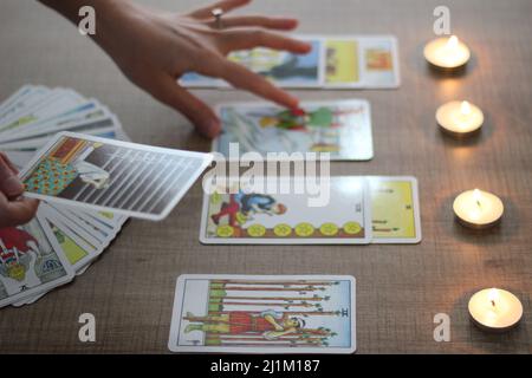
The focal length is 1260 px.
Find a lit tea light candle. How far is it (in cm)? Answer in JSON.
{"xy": [495, 310], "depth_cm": 83.9}
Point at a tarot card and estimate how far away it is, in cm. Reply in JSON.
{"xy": [112, 175], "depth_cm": 87.0}
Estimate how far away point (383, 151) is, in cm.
96.0
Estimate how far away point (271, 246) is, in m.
0.897
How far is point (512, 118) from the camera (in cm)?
97.9
